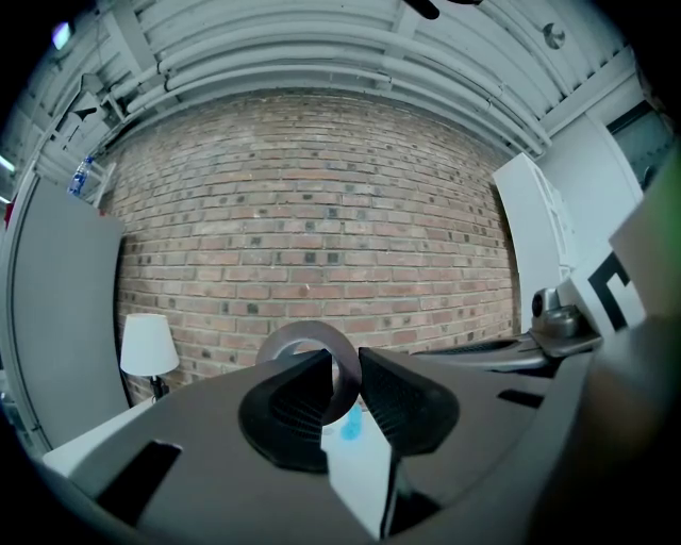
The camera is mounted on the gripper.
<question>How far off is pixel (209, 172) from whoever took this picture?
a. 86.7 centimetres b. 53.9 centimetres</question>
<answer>b. 53.9 centimetres</answer>
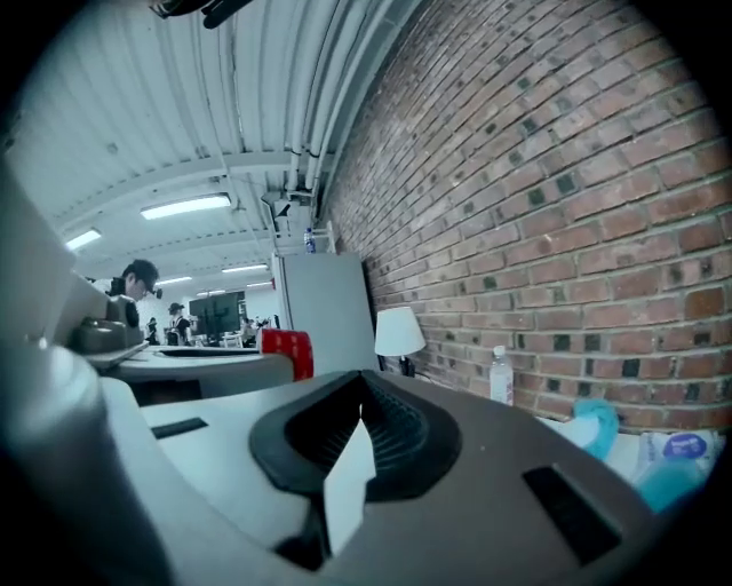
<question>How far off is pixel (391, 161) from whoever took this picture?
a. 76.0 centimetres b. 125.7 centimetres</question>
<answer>a. 76.0 centimetres</answer>
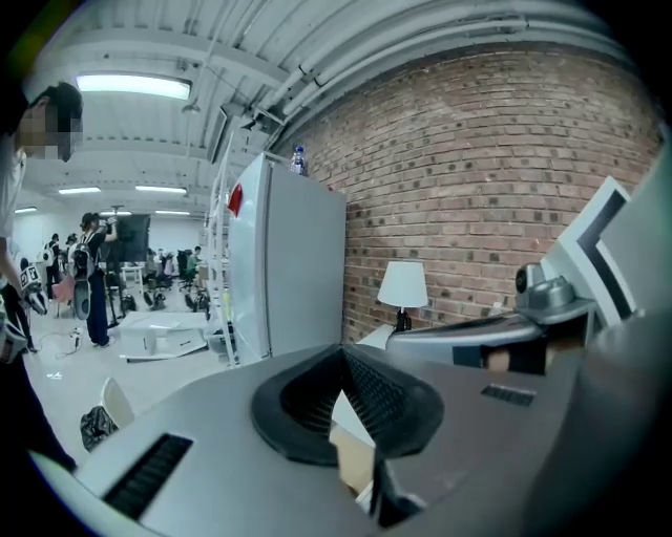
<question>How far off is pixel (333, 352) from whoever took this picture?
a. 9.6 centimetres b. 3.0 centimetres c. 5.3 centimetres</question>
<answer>a. 9.6 centimetres</answer>
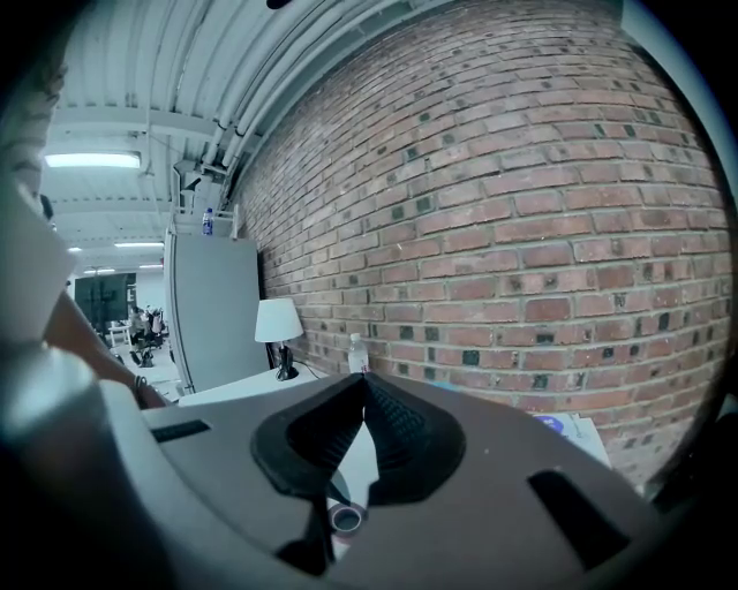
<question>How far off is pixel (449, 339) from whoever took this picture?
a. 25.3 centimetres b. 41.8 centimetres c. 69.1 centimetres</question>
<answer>b. 41.8 centimetres</answer>
